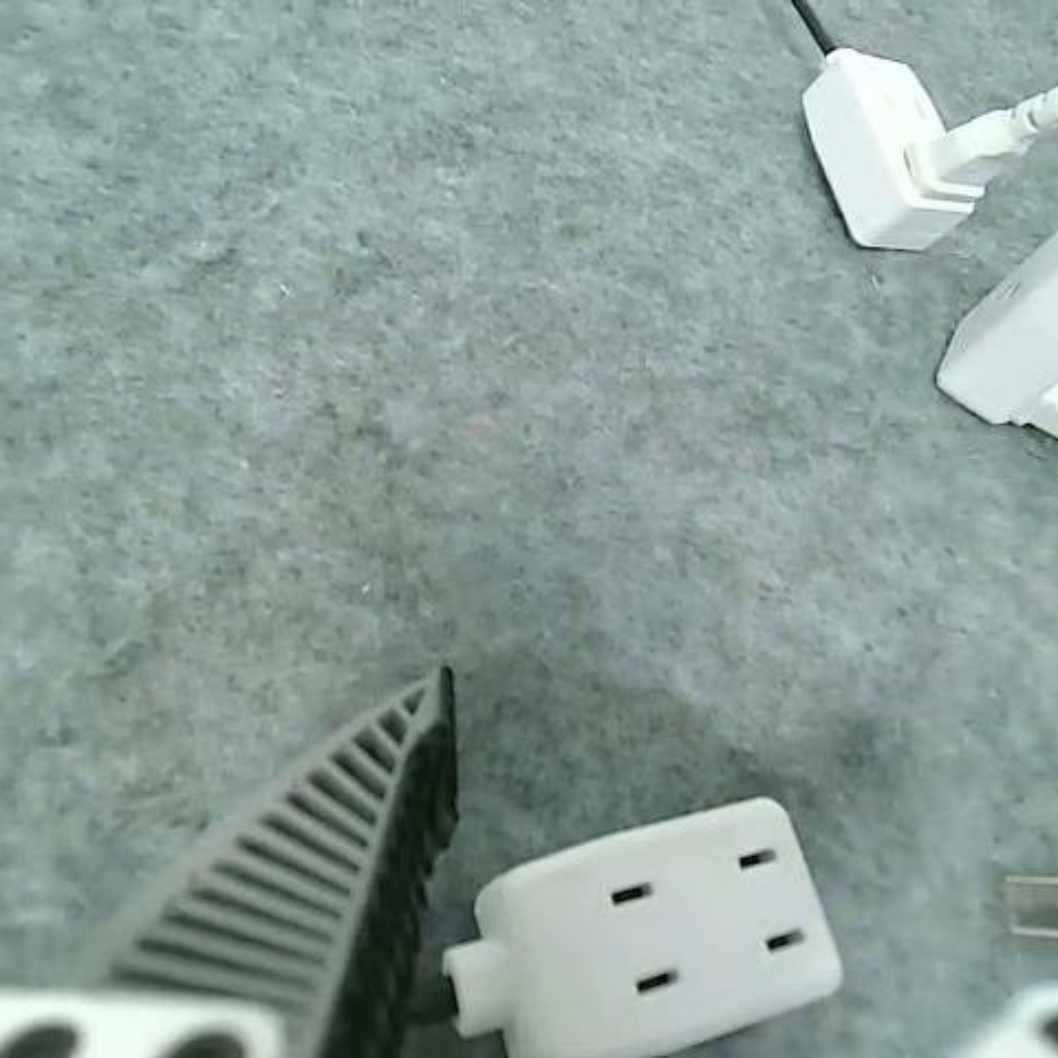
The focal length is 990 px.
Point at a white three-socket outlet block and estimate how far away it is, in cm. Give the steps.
Pixel: (640, 924)
Edges: (458, 1004), (811, 886)
Size in pixels = √((811 - 458)² + (1004 - 886)²) = 372 px
True size ≈ 5.6 cm
Depth = focal length × true size / size in pixels = 990 × 5.6 / 372 = 14.9 cm
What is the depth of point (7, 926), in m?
0.134
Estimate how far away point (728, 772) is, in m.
0.180
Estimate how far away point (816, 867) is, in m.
0.178
